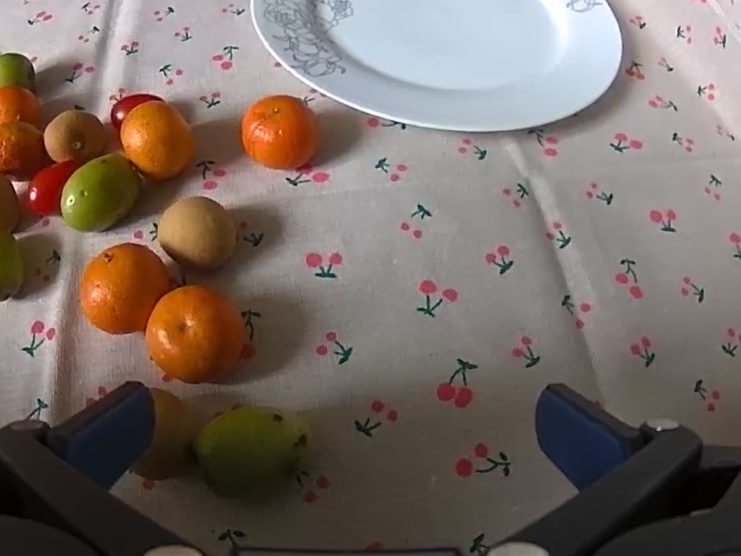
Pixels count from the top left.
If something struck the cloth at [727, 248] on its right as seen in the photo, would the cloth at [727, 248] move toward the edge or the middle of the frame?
the middle
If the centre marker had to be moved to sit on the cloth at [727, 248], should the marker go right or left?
right
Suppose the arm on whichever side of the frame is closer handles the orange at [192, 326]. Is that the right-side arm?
no
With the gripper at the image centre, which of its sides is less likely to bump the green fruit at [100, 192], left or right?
right
